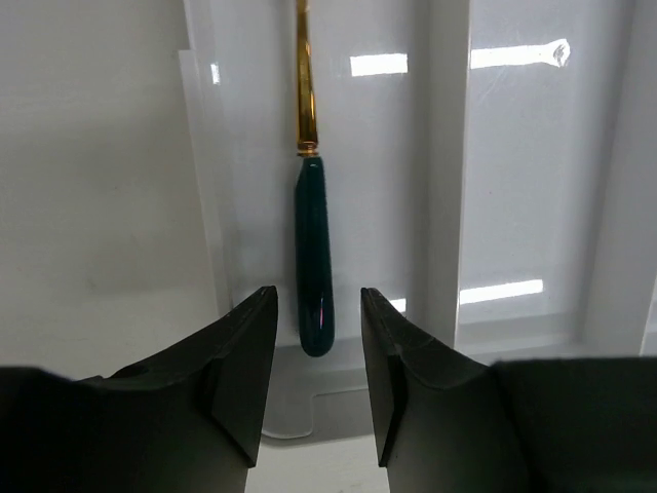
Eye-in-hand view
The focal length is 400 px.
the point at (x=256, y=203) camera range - 0.16 meters
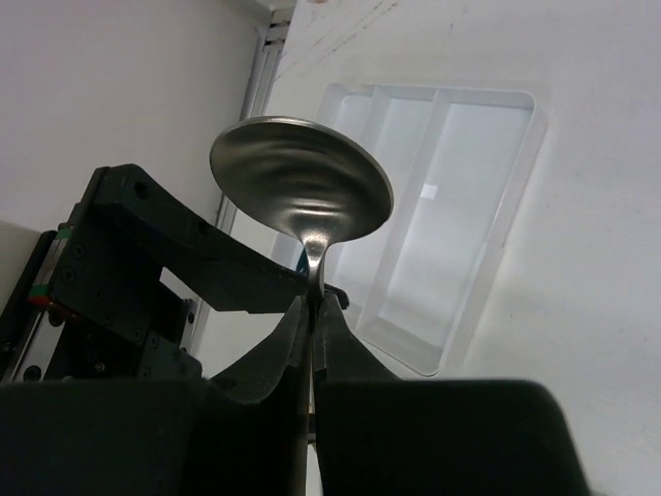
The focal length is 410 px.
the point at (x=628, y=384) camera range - 0.30 meters
